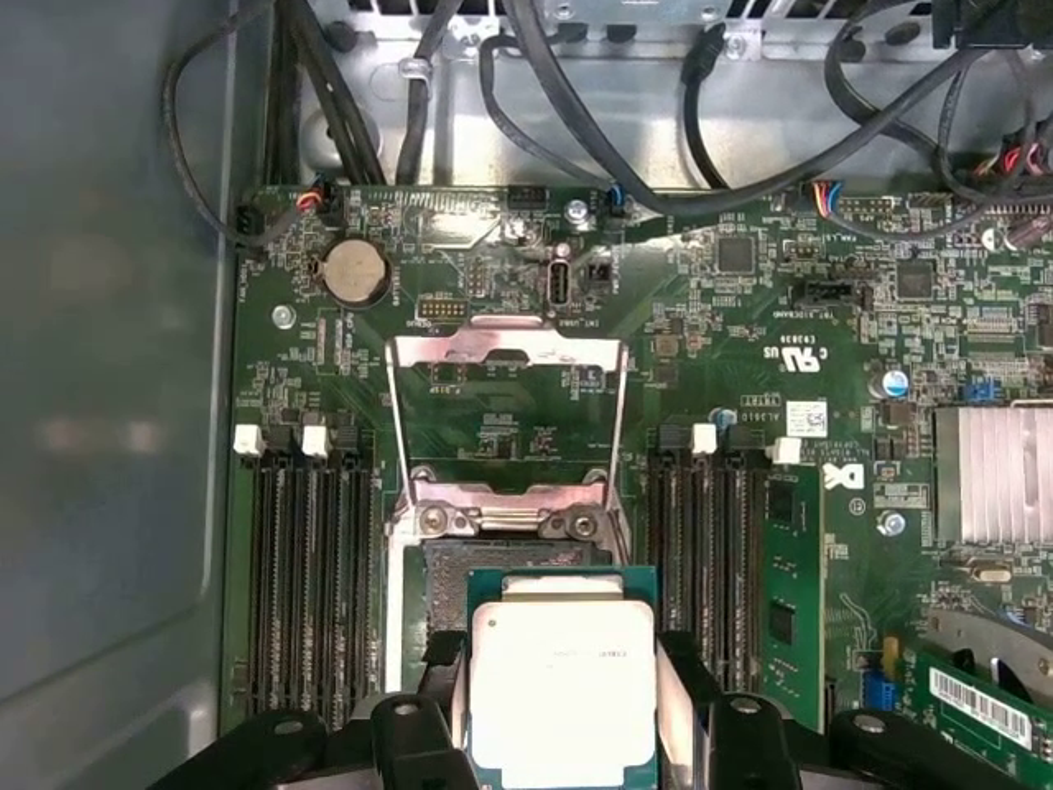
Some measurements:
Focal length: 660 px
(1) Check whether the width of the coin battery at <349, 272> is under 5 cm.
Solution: yes
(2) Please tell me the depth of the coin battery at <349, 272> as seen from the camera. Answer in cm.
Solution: about 20.6 cm
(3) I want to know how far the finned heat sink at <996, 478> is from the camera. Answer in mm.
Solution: about 191 mm
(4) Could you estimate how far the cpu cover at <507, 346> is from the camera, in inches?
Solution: about 7.9 in
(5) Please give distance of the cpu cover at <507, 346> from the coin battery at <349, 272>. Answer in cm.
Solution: about 5.6 cm
